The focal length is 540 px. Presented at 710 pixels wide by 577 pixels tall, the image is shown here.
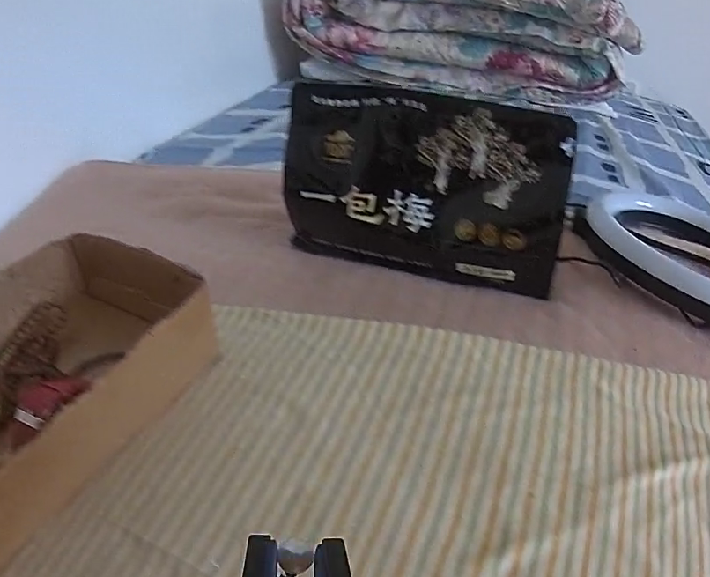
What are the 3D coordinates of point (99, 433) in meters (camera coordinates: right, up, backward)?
(-0.144, -0.078, -0.272)

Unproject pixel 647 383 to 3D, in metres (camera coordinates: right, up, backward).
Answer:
(0.210, -0.056, -0.343)

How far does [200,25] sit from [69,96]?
35.3cm

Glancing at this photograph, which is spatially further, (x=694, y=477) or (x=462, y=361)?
(x=462, y=361)

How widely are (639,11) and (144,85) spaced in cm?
131.1

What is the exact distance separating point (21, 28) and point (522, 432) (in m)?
0.718

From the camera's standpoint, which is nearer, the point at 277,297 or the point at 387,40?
the point at 277,297

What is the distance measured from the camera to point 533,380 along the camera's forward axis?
34.7 centimetres

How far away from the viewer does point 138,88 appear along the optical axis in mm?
797

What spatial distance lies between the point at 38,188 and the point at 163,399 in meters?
0.487

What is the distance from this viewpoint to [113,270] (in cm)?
39.8

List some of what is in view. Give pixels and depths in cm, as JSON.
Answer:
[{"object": "tan blanket", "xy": [194, 211], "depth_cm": 57.1}]

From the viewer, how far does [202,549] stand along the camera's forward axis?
0.242 m

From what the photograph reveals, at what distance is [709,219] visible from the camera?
559 millimetres

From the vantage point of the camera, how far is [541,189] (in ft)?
1.314

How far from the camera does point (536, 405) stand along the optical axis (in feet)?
1.069

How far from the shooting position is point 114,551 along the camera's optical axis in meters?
0.238

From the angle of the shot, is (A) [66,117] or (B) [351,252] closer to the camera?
(B) [351,252]
